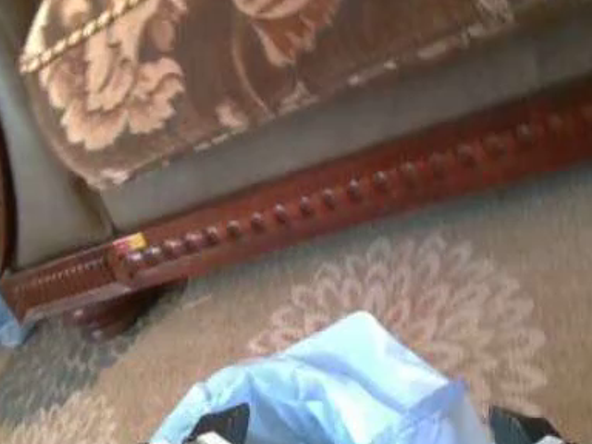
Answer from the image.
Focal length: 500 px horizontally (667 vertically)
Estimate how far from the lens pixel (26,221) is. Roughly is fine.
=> approx. 0.87 meters
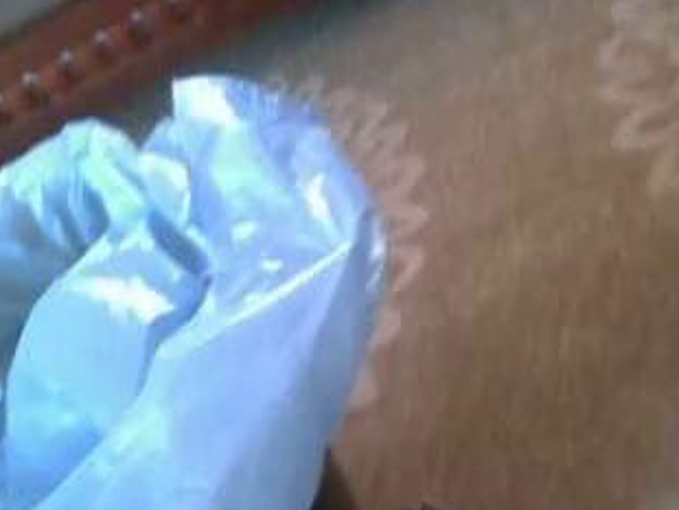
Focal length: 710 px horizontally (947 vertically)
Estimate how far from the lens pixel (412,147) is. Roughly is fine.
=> approx. 0.66 meters
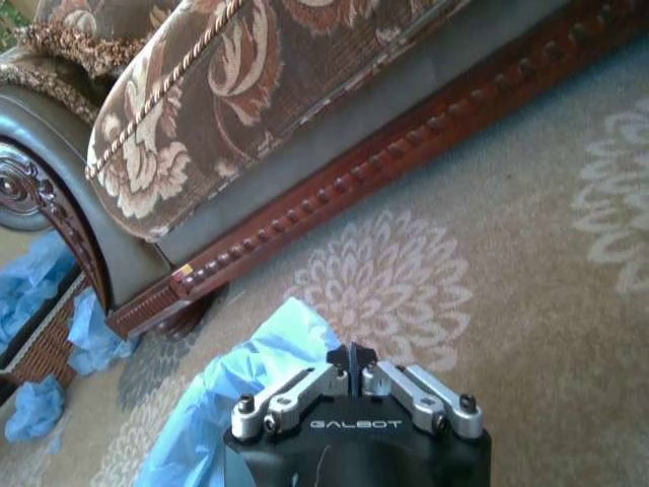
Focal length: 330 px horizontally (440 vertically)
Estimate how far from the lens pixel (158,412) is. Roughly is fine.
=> approx. 0.81 meters
